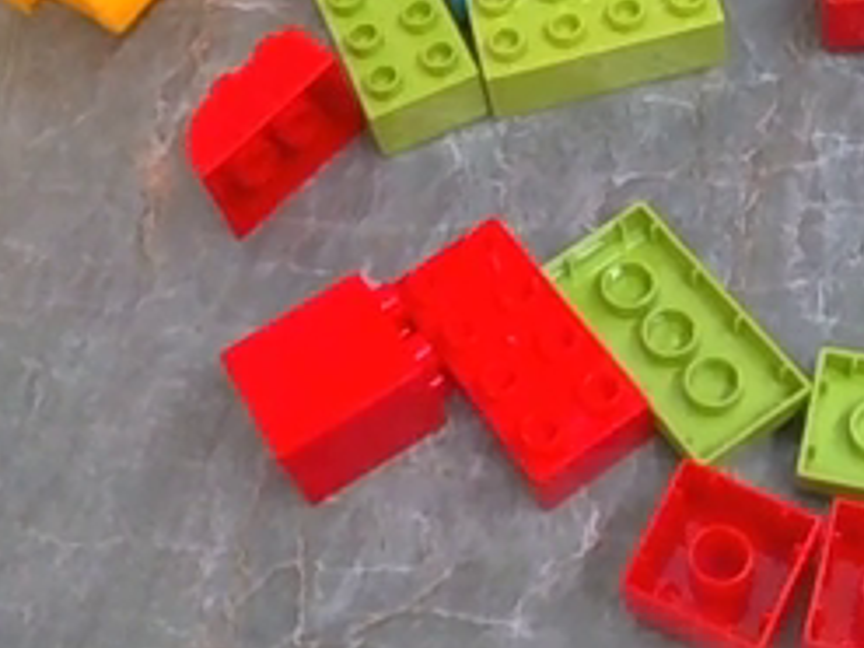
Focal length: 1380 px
### In this gripper camera view, is the small red lego at (278, 117) too wide to fit between fingers that open to 3 cm?
yes

### camera fixed. does the small red lego at (278, 117) move left or right to get centred horizontally?
right

